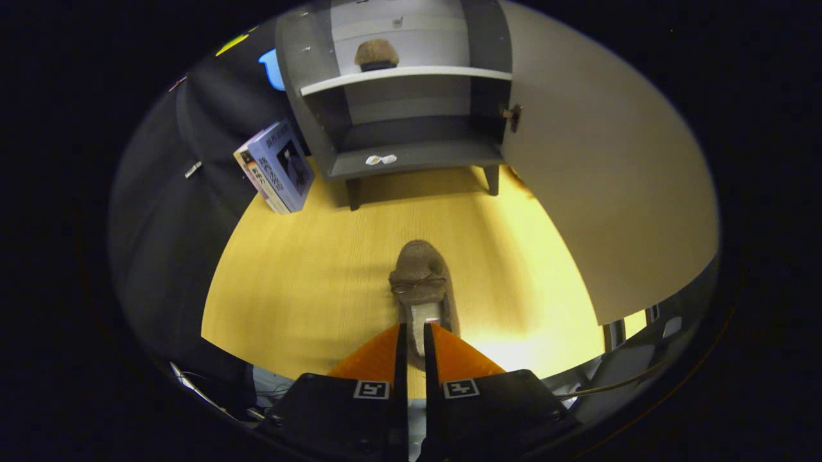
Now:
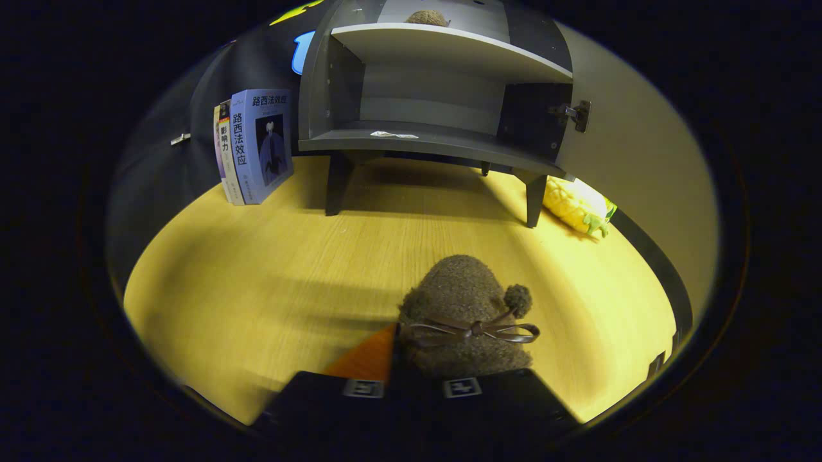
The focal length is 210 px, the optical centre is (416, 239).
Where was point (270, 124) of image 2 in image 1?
[286, 153]
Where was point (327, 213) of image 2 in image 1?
[352, 208]
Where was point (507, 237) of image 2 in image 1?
[473, 207]
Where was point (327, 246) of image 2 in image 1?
[360, 233]
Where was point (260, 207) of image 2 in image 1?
[303, 213]
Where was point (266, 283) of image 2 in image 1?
[332, 261]
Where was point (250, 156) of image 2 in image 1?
[284, 182]
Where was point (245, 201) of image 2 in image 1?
[290, 211]
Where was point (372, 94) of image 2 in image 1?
[356, 103]
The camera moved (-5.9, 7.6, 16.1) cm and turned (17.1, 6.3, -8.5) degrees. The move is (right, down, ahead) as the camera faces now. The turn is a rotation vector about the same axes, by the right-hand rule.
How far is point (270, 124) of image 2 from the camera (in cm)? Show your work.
In image 1: (286, 153)
Lens distortion: too large to triangulate
Estimated depth ≈ 25.2 cm
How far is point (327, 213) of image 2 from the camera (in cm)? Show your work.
In image 1: (352, 208)
Lens distortion: small
Corrected for the turn = (352, 208) rotated by (-17.1, -6.3, 8.5) degrees = (327, 260)
Shift in y = 260 - 213 = 47 px
Pixels from centre = 260 - 239 = 21 px
Depth = (focal length · move down - pixels from centre · move ahead) / shift = (210 · 7.6 - 21 · 16.1) / 47 = (1596 - 338.1) / 47 = 1257.9 / 47 = 26.8 cm
